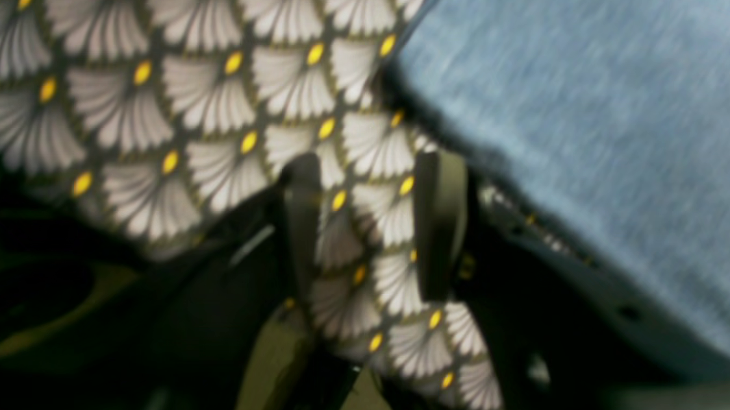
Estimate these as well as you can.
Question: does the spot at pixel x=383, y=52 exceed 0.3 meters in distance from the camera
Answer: Nope

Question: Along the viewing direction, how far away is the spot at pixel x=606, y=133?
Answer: 0.159 meters

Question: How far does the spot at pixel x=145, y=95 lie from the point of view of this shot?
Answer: 0.116 meters

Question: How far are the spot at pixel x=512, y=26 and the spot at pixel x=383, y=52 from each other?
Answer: 0.058 meters

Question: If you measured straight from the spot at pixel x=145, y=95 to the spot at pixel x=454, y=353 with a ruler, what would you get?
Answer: 0.154 meters

